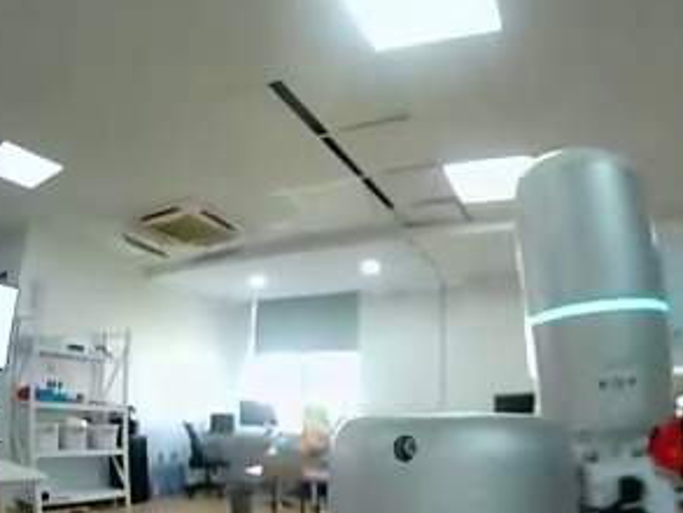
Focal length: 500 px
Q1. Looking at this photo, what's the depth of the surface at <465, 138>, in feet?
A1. 9.7 feet

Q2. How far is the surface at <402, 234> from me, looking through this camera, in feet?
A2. 14.3 feet

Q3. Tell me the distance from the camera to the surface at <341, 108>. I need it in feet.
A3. 9.0 feet

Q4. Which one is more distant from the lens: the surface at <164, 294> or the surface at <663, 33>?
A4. The surface at <164, 294>

